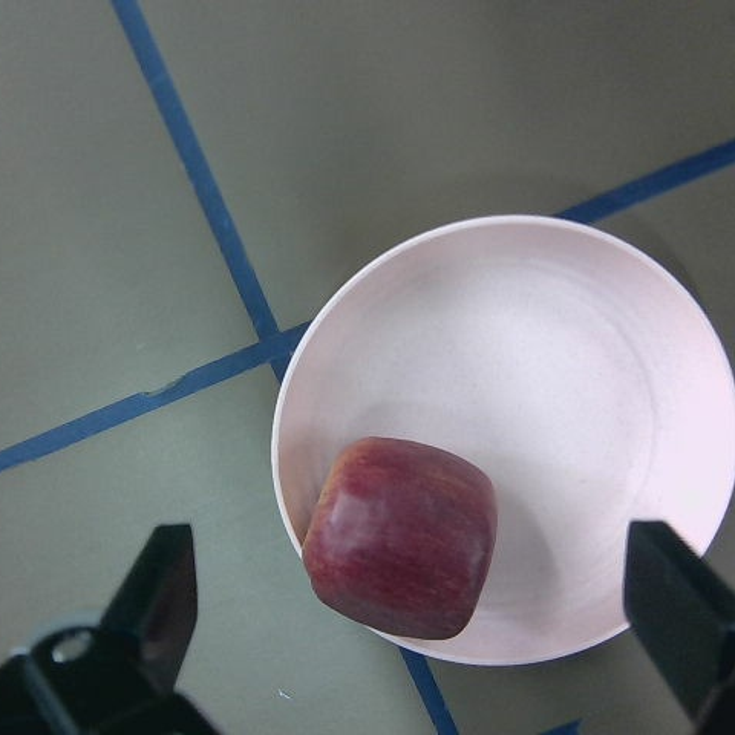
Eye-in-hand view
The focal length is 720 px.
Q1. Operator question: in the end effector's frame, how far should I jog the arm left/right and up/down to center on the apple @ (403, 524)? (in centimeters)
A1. 0.3 centimeters right, then 3.8 centimeters down.

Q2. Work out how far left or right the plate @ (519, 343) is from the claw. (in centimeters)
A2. 5.6 centimeters right.

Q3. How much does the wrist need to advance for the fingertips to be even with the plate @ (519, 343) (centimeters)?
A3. Roughly 16.3 centimeters.

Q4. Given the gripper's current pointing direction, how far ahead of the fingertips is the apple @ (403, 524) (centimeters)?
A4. Roughly 9.1 centimeters.

